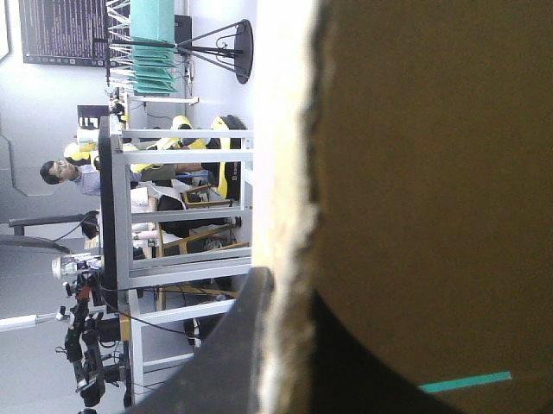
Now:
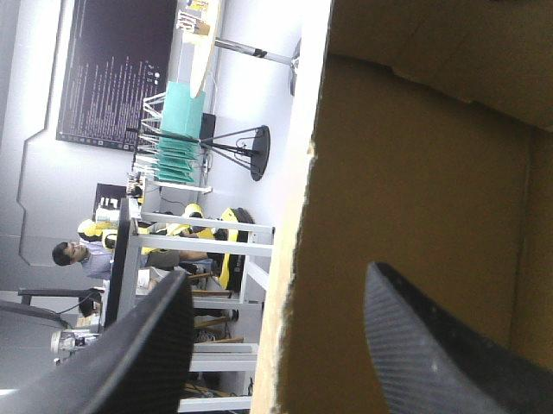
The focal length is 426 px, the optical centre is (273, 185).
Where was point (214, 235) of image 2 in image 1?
[206, 146]
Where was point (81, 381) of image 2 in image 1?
on the gripper
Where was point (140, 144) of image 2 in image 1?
[112, 56]
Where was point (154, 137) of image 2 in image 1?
[126, 46]
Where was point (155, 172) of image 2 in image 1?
[134, 85]
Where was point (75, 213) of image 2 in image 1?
[59, 138]
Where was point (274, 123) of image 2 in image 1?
[255, 15]
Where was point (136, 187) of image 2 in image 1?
[117, 104]
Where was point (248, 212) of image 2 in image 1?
[238, 118]
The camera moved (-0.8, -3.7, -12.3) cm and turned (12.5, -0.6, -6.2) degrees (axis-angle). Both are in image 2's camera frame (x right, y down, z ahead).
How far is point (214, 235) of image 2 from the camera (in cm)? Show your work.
Match in image 1: (206, 146)
Lens distortion: small
With the camera's turn undone = (206, 146) rotated by (-12.5, 0.6, 6.2) degrees = (210, 232)
Disparity in x = 210 - 214 = -4 px, too small to triangulate
Depth ≈ 336.2 cm
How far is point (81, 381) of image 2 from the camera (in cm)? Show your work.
Match in image 1: it moves with the camera, so can't triangulate
Depth ≈ 6.8 cm
